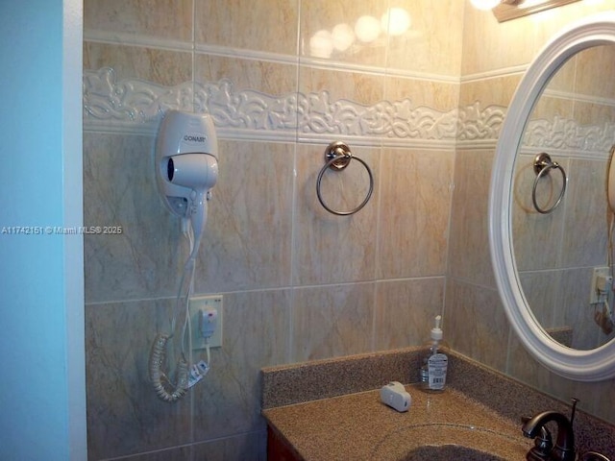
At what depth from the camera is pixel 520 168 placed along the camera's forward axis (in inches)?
52.9

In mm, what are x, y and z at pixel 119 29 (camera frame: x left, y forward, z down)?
(422, 1128, -452)

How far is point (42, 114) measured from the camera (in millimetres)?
561

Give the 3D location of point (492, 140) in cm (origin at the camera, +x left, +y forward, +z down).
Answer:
(-54, 145, -26)

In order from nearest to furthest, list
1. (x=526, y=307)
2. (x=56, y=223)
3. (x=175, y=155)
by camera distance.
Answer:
1. (x=56, y=223)
2. (x=175, y=155)
3. (x=526, y=307)

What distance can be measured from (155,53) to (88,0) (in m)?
0.17

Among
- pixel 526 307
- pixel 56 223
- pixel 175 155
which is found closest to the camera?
pixel 56 223

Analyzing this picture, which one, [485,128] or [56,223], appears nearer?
[56,223]

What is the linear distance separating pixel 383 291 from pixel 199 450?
69 cm

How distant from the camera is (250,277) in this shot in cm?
134

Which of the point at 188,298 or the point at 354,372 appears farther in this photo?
the point at 354,372

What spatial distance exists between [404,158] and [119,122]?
81cm

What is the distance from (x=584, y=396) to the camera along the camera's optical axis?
3.95 feet

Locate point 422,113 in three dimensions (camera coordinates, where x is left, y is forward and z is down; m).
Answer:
(-0.35, 1.52, -0.35)

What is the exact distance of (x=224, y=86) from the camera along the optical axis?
4.08ft

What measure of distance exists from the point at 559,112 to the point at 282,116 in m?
0.69

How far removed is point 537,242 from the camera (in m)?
1.31

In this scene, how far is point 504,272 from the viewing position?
1379 millimetres

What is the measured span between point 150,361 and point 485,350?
95 centimetres

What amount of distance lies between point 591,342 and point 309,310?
2.30 ft

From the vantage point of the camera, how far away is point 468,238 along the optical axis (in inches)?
60.6

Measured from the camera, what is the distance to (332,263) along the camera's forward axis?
1.44 meters

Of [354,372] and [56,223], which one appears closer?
[56,223]
